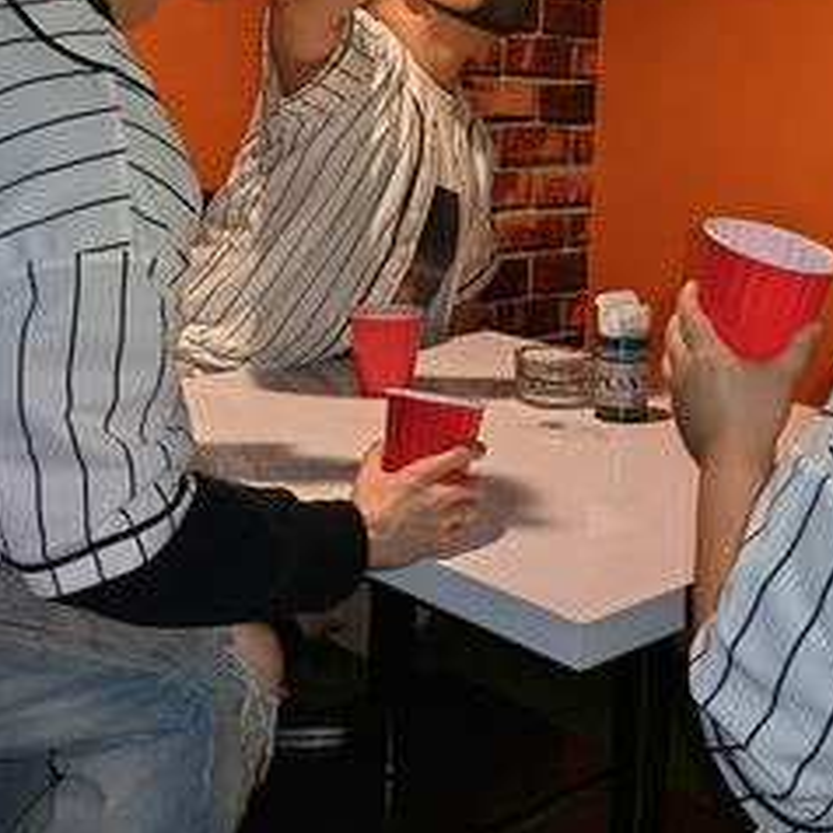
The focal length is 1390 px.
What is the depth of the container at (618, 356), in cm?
190.9
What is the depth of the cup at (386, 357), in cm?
195.7
